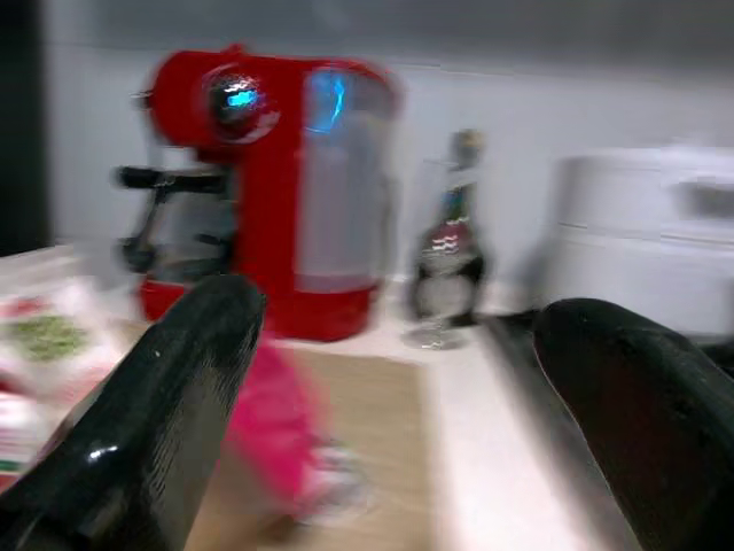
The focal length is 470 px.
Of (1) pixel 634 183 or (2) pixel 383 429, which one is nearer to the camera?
(2) pixel 383 429

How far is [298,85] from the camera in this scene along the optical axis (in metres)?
0.426

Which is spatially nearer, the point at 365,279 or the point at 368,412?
the point at 368,412

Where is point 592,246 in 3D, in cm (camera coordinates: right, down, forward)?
(21.3, -2.4, 43.6)

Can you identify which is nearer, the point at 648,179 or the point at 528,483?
the point at 528,483

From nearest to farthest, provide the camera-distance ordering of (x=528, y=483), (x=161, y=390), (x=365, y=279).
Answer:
1. (x=161, y=390)
2. (x=528, y=483)
3. (x=365, y=279)

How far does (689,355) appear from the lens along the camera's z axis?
6.8 cm

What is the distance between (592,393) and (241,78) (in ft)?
1.386

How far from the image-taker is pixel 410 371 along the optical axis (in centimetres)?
40.5

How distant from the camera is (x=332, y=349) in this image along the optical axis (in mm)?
451

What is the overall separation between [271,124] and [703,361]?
0.416 metres

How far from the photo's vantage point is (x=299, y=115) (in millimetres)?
431

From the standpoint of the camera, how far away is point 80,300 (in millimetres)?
212

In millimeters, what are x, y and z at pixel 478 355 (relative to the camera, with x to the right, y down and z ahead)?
(113, 84, 467)

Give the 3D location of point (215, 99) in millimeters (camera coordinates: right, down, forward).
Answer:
(-140, -159, 427)

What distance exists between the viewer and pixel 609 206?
425 millimetres

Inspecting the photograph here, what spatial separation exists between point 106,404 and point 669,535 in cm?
8.0

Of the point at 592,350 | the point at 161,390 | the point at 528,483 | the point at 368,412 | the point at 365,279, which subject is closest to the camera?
the point at 161,390

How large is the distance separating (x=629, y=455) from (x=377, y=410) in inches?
10.42

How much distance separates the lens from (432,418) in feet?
1.059

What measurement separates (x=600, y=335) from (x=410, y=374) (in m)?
0.328

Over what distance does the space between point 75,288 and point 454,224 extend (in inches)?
15.94

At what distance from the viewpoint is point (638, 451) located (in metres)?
0.072
